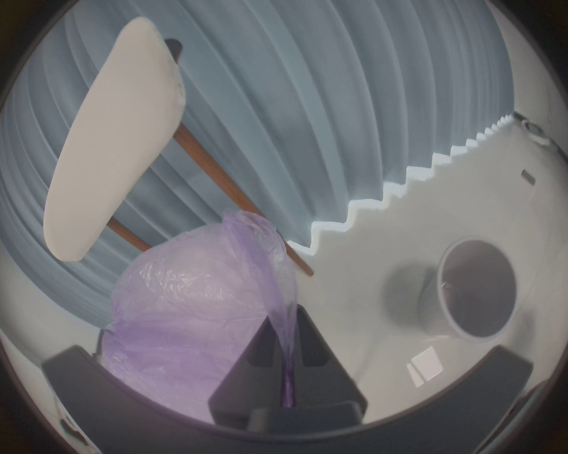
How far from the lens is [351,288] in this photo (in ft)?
1.629

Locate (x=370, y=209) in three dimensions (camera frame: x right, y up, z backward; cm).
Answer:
(39.4, 8.1, -64.2)

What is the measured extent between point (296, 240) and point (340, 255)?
0.618 ft

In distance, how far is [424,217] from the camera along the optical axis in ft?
1.588

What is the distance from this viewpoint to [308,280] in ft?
1.934

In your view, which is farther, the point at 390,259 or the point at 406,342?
the point at 390,259

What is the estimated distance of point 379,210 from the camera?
2.020 feet

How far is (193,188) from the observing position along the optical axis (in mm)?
388

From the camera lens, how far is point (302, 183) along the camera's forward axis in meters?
0.556

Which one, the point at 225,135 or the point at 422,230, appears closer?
the point at 225,135

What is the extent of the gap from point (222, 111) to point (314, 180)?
1.172 ft

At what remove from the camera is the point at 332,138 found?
0.452 meters

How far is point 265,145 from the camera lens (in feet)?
1.344

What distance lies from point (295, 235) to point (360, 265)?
10.91 inches

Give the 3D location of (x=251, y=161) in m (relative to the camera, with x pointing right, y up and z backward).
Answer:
(-0.084, 0.170, -0.369)

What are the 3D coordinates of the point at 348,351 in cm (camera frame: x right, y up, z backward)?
(20.0, -38.4, -37.2)

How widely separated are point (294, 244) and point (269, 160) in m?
0.419

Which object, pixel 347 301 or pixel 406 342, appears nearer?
pixel 406 342

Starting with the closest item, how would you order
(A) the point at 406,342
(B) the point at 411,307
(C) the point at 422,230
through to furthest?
(A) the point at 406,342
(B) the point at 411,307
(C) the point at 422,230

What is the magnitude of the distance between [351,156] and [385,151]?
0.177 m

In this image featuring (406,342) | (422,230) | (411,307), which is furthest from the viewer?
(422,230)

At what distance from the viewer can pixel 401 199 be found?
1.922 ft

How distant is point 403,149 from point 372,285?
21.23 inches
